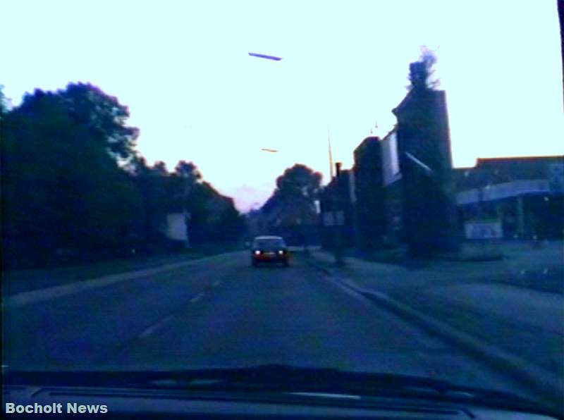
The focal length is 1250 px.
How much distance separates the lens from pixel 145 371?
802 cm

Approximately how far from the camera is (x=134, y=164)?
78.2 meters

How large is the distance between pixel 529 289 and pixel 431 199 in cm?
2738

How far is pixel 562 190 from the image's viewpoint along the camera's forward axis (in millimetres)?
18547

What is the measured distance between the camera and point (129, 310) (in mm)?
26609

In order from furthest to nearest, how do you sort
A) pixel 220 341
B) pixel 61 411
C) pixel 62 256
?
pixel 62 256, pixel 220 341, pixel 61 411

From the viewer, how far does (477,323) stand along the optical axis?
19.9 metres

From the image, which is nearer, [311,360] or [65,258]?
[311,360]

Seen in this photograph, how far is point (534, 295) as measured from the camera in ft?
86.1

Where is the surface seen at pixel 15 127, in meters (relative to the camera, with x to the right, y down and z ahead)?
(-9.88, -3.05, 46.44)

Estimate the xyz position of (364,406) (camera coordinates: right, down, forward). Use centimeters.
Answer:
(37, 88, 557)

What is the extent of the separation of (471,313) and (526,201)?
5803 centimetres

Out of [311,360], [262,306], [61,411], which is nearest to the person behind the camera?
[61,411]

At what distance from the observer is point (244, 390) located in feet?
20.5

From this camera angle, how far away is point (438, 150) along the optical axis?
53938mm

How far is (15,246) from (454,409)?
53.7 meters

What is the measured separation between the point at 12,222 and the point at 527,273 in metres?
23.7

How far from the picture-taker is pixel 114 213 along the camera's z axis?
6178 centimetres

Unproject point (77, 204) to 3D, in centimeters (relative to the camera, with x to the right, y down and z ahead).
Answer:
(-945, -28, 5775)

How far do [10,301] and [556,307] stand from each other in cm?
1599

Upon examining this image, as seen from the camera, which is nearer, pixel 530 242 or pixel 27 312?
pixel 27 312

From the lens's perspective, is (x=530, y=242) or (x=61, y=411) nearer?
(x=61, y=411)

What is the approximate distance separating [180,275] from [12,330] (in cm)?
2634
